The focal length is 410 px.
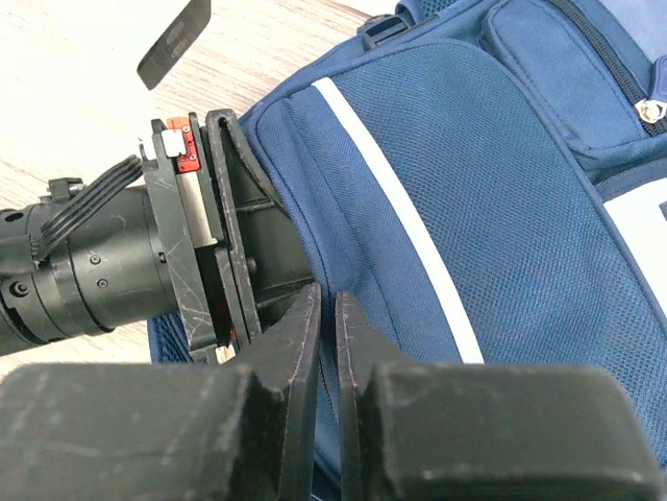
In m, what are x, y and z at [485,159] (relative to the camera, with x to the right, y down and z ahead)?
(0.072, -0.043, 0.195)

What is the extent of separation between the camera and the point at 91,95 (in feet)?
1.08

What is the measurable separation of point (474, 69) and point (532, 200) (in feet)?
0.25

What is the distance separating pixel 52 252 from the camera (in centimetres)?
14.8

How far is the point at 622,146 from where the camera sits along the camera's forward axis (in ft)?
0.69

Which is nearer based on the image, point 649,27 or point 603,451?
point 603,451

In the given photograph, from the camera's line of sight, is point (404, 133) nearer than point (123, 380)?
No

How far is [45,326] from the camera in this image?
0.498 ft

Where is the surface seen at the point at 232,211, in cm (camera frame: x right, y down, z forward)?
(-3.9, -1.5, 15.5)

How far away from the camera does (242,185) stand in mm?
167

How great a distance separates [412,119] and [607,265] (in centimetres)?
11.3

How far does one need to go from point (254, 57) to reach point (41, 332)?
0.26 m

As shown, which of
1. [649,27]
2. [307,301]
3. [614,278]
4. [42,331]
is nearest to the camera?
[307,301]

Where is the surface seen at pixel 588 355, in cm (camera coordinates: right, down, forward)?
(11.2, 4.6, 17.8)

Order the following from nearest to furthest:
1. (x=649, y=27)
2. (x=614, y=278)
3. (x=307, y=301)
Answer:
(x=307, y=301), (x=614, y=278), (x=649, y=27)

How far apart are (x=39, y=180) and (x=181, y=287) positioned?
0.26 m

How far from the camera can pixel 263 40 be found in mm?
332

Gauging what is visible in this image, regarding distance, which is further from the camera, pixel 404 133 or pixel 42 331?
pixel 404 133

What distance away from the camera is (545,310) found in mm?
180

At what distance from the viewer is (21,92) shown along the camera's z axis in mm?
331

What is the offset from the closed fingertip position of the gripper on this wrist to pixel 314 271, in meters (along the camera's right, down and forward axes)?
(-0.006, -0.009, 0.018)

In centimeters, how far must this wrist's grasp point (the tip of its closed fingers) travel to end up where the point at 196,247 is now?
5.4

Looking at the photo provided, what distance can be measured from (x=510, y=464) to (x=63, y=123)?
1.294ft

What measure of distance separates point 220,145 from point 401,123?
89 millimetres

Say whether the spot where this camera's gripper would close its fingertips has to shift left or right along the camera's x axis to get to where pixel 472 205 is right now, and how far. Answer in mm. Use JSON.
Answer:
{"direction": "right", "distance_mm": 66}

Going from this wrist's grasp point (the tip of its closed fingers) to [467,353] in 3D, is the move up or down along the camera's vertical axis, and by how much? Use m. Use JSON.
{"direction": "down", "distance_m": 0.026}

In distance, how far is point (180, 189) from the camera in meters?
0.15
